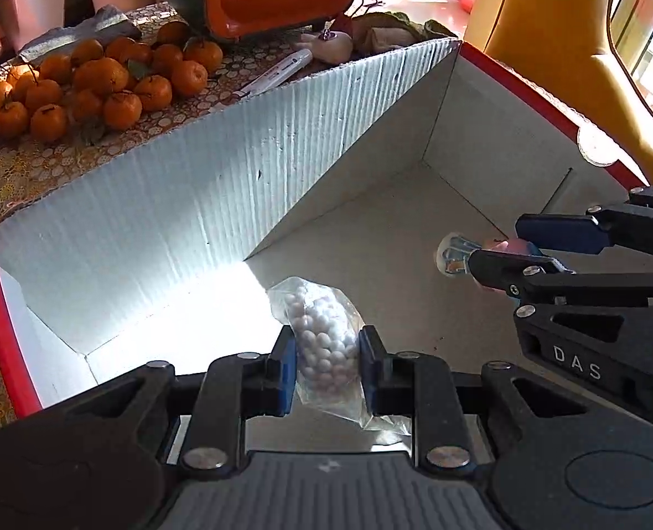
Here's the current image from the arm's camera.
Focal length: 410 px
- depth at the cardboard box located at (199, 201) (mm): 184
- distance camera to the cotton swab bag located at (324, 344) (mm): 139
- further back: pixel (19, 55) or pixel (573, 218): pixel (19, 55)
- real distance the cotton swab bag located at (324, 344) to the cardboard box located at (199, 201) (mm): 92
